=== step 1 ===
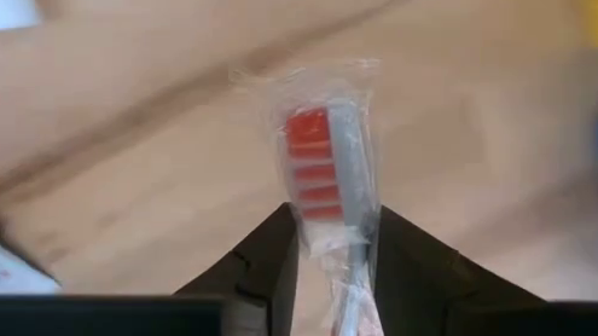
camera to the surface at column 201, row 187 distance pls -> 0.17 meters
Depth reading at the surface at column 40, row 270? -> 0.18 meters
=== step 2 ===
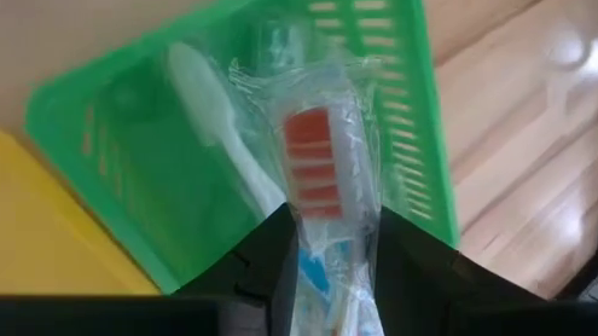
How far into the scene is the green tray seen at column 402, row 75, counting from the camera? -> 0.14 meters
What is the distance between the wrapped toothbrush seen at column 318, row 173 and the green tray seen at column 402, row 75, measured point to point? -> 0.07 meters
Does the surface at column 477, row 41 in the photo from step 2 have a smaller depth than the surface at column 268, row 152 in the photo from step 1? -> no
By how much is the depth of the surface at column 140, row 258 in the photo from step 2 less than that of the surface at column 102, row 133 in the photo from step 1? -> 0.05 meters
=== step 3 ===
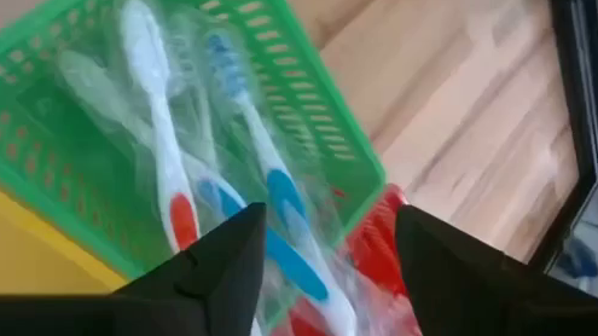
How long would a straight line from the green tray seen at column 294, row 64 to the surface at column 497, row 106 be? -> 0.27 meters
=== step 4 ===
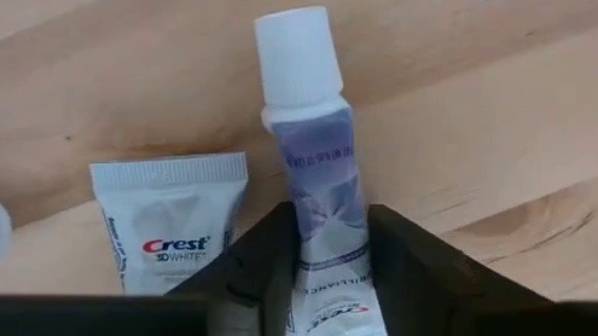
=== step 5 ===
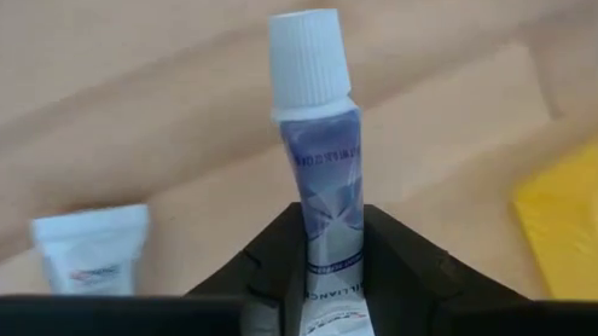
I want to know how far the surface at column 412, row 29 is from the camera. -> 0.17 meters
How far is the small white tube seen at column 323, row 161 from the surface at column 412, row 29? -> 0.11 meters
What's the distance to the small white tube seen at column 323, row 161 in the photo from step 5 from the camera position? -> 0.08 meters
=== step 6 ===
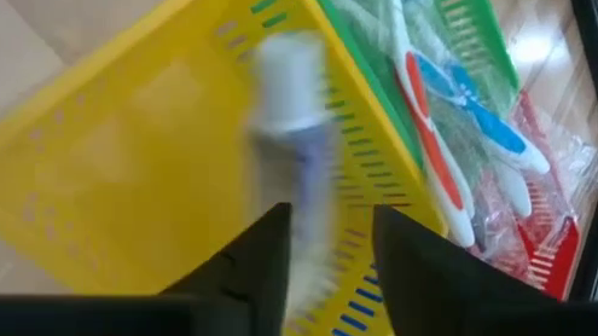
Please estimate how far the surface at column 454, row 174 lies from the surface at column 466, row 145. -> 0.02 meters
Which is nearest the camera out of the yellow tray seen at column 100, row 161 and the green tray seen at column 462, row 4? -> the yellow tray
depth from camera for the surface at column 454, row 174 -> 0.18 meters
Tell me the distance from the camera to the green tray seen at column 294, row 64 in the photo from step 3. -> 0.17 meters
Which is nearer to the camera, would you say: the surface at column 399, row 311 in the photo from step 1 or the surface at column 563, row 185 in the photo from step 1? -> the surface at column 399, row 311 in the photo from step 1
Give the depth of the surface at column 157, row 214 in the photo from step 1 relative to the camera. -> 0.17 meters
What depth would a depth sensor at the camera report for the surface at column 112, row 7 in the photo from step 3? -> 0.14 meters
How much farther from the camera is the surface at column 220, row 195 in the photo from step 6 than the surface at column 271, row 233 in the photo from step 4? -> 0.09 meters
